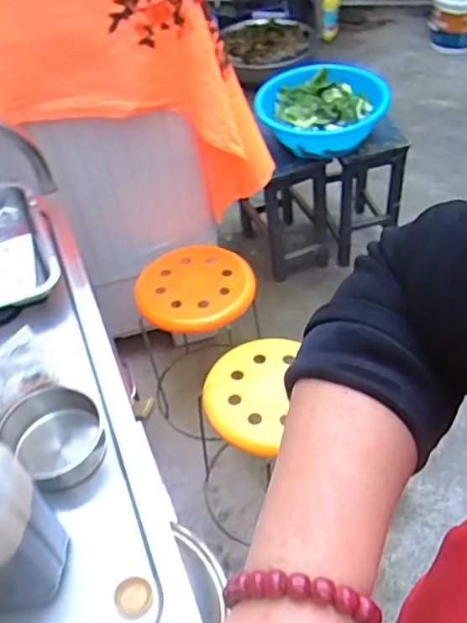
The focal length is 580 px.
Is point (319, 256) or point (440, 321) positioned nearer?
point (440, 321)

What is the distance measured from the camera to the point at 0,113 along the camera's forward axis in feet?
3.756

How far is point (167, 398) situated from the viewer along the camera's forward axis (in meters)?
1.581

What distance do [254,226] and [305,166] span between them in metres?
0.360

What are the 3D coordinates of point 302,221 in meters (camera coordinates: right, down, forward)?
(0.246, -0.298, 2.038)

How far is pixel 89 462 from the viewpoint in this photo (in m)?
0.699

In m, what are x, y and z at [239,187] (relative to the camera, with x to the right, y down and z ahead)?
(0.020, -0.271, 1.353)

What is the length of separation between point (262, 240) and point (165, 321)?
657 millimetres

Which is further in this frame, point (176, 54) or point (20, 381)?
point (176, 54)

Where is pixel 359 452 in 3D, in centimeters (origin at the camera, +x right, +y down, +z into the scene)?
(5.8, 6.5, 25.7)

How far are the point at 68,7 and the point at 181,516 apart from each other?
1054 millimetres

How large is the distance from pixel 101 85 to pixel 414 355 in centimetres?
101.1

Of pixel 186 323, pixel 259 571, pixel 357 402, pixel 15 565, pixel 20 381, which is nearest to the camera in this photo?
pixel 259 571

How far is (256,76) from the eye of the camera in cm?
259.4

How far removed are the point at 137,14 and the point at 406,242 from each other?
3.130ft

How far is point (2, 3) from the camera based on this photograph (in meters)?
1.050

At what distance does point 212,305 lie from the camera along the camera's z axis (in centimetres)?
129.5

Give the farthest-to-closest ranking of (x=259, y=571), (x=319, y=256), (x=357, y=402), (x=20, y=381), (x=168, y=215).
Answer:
(x=319, y=256) → (x=168, y=215) → (x=20, y=381) → (x=357, y=402) → (x=259, y=571)

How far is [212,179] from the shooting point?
133.9cm

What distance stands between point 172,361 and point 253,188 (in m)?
0.565

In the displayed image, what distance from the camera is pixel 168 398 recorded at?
5.188 ft

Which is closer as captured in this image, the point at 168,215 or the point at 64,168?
the point at 64,168

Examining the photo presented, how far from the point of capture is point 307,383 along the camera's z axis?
297 millimetres
